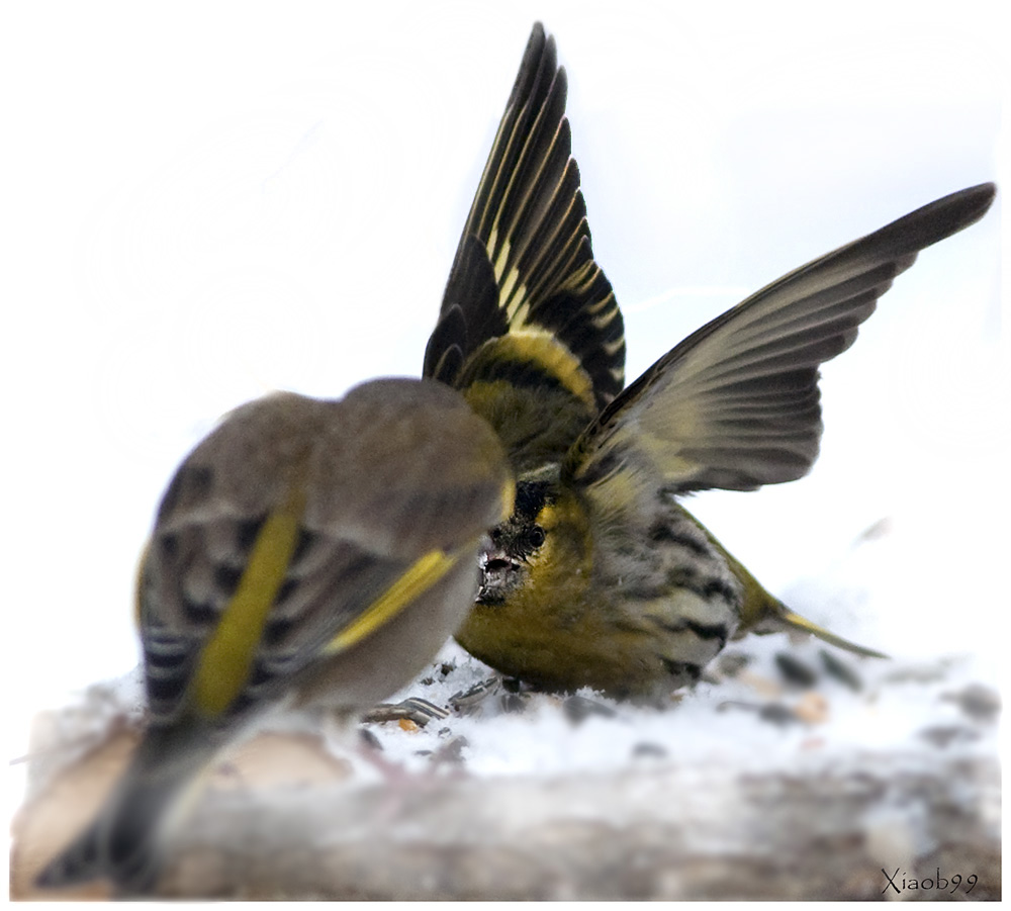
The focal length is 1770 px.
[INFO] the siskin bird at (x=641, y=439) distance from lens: 26.8 cm.
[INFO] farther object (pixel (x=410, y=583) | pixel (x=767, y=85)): Pixel (x=767, y=85).
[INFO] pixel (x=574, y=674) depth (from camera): 27.8 cm.
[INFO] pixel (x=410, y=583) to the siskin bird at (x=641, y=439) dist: 5.6 cm.
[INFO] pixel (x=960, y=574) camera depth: 26.3 cm.
